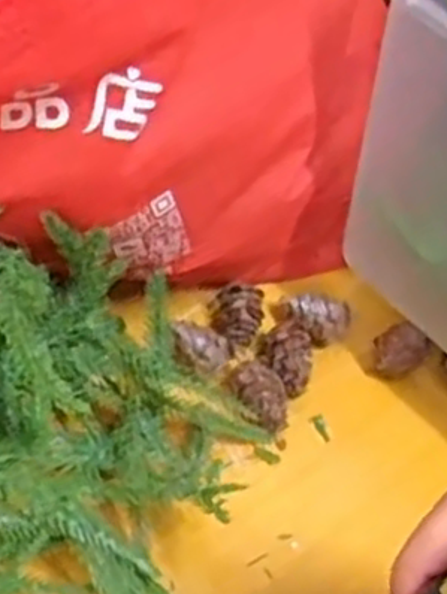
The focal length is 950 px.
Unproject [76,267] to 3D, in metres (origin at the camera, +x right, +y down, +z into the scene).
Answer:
(-0.057, -0.011, 0.377)

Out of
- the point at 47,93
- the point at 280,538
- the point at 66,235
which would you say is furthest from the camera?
the point at 280,538

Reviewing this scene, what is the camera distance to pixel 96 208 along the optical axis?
0.362 metres

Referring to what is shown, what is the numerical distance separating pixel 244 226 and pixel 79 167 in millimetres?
102

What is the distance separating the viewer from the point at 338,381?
1.503ft

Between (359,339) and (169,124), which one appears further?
(359,339)

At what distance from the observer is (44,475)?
1.307 ft

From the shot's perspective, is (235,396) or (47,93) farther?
(235,396)

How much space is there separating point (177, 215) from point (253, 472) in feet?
0.407

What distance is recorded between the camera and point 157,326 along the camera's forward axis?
43.7 cm

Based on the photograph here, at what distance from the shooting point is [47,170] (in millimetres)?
347

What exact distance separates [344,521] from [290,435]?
0.049 meters

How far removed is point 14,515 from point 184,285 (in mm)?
157

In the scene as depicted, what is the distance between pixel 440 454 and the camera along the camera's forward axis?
17.19 inches

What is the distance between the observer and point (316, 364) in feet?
1.524

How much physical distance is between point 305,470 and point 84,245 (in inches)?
5.90

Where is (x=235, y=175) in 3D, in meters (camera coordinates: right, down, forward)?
(0.005, -0.051, 0.403)

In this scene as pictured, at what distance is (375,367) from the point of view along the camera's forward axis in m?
0.467

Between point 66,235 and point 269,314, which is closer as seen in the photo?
point 66,235

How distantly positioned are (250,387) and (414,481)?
3.44 inches

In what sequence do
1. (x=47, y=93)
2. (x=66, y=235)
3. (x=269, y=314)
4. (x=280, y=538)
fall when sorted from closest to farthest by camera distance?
1. (x=47, y=93)
2. (x=66, y=235)
3. (x=280, y=538)
4. (x=269, y=314)

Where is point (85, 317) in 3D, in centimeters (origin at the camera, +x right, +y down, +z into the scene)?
(-5.7, 0.9, 40.2)

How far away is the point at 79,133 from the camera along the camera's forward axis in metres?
0.341
